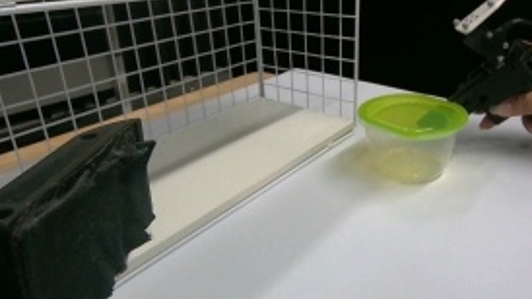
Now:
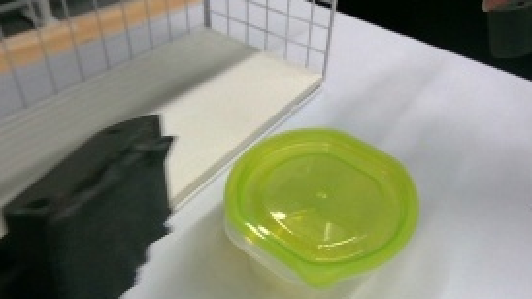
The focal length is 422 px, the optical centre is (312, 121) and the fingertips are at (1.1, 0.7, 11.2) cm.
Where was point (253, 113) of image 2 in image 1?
[296, 146]
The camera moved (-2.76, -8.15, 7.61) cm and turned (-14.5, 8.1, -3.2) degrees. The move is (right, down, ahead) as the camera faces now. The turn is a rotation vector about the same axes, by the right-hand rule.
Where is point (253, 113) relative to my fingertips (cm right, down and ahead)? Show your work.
In image 1: (296, 146)
Lens distortion: small
Corrected for the turn = (296, 146) rotated by (14.5, -8.1, 3.2) degrees = (236, 35)
Parallax in y = 35 − 113 = -78 px
Pixels from centre = 35 − 121 = -86 px
Depth = (focal length × move down − pixels from centre × move ahead) / parallax = (422 × (-8.15) − (-86) × 7.61) / (-78) = (-3439.3 − (-654.46)) / (-78) = -2784.84 / (-78) = 35.7 cm
Right of the camera = (x − centre x) × depth / focal length = (253 − 312) × 35.7 / 422 = -5.0 cm
Down from the camera = (y − centre y) × depth / focal length = (113 − 121) × 35.7 / 422 = -0.7 cm
Offset = (right, down, depth) − fingertips = (-5.0, -0.7, 35.7) − (1.1, 0.7, 11.2) = (-6.1, -1.4, 24.5) cm
Is that point where the fingertips would close? no
